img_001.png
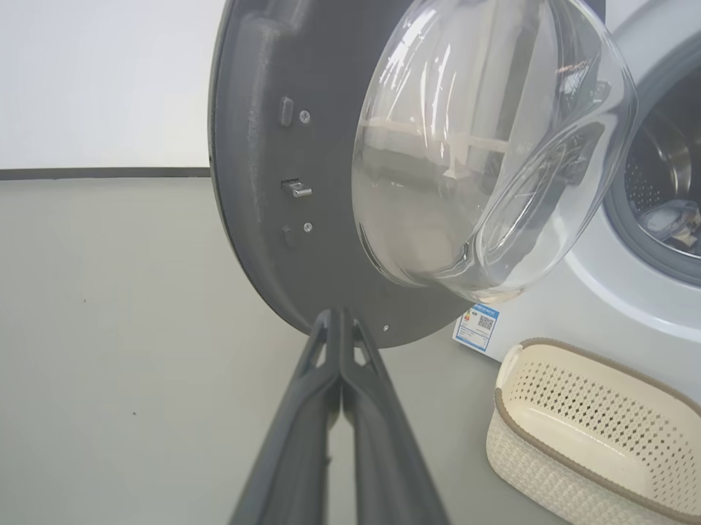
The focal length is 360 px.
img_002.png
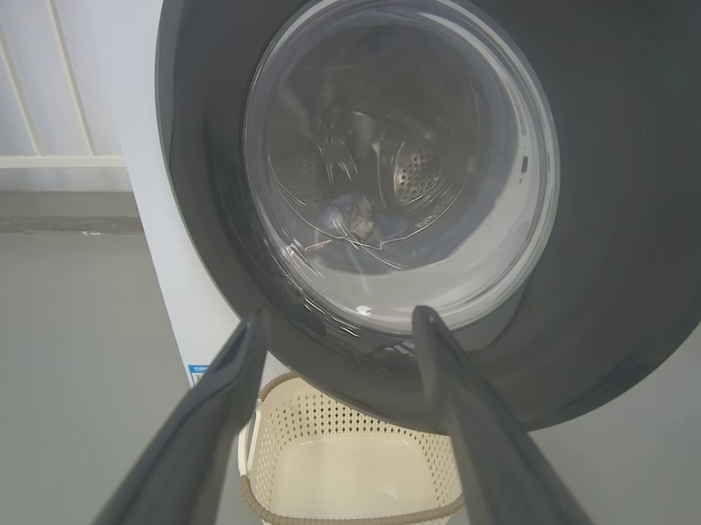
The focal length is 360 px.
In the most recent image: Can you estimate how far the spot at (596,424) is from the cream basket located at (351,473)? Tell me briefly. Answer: Around 17.4 inches.
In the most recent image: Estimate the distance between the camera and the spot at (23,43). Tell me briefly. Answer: The depth is 36.3 inches.
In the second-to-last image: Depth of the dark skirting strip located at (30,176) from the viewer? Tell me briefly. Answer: I'd say 61.8 inches.
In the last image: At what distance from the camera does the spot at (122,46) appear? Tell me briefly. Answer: About 13.3 inches from the camera.
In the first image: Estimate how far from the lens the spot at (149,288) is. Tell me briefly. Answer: Somewhere near 37.5 inches.
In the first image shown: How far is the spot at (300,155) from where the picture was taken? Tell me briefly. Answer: Roughly 9.4 inches.
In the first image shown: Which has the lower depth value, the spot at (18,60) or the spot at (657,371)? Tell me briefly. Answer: The spot at (657,371) is the nearer one.
